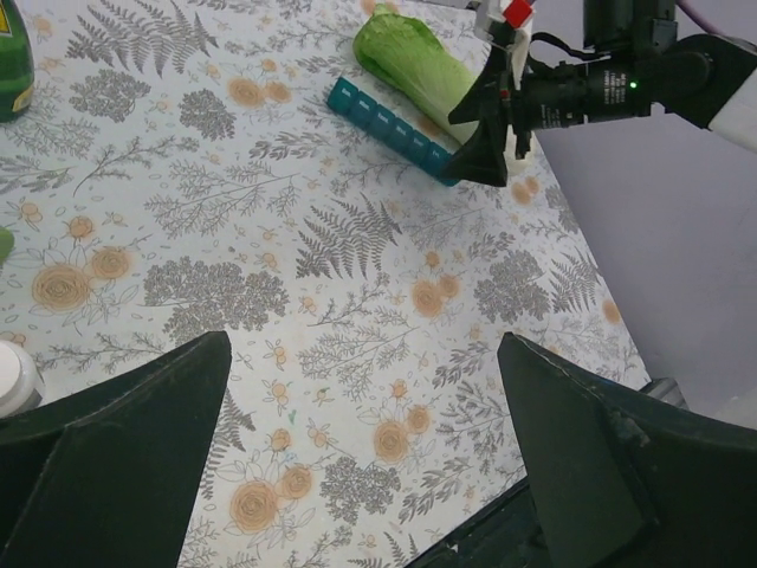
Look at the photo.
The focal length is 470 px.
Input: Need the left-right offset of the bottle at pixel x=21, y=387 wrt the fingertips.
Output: I'd say 8.2in left.
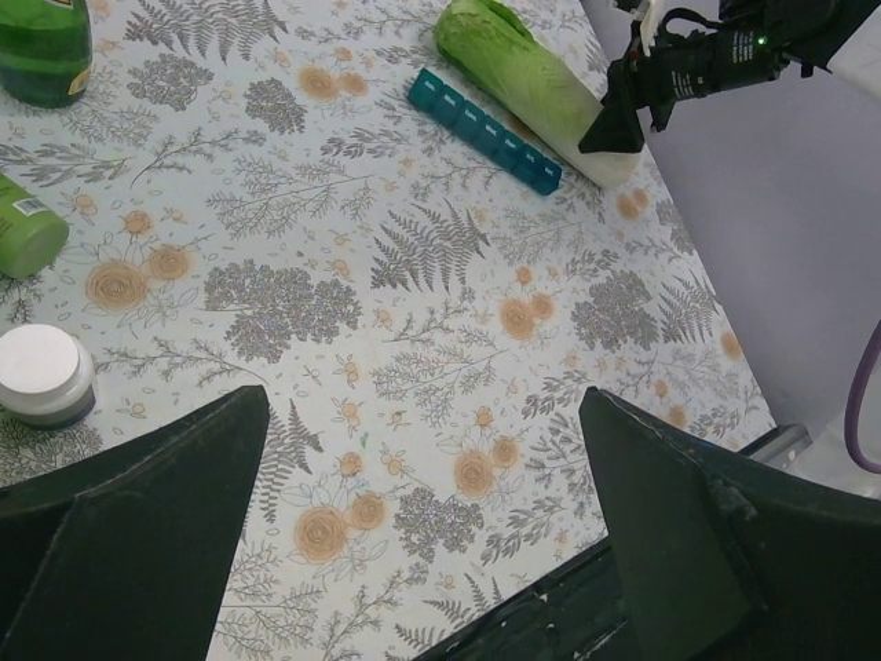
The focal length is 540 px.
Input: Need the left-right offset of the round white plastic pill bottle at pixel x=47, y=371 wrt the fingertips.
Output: I'd say 7.9in left.
